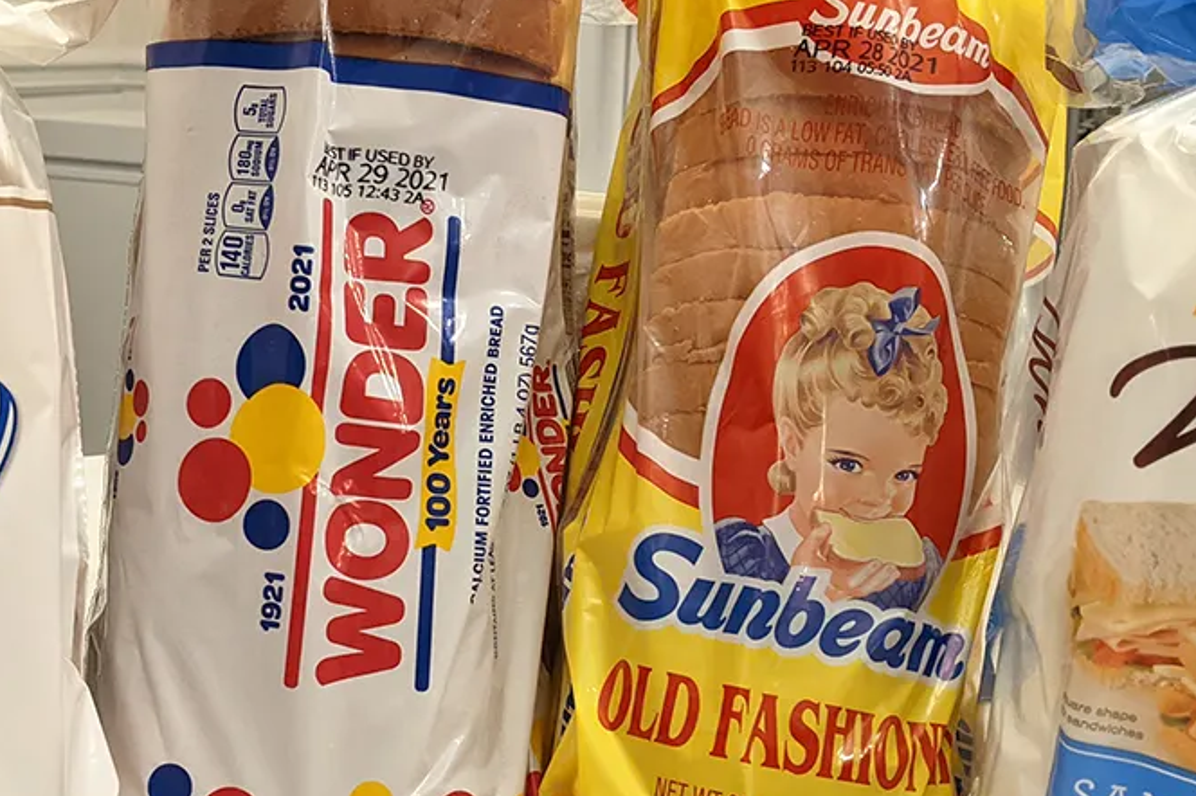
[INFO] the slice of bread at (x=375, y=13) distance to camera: 578 millimetres
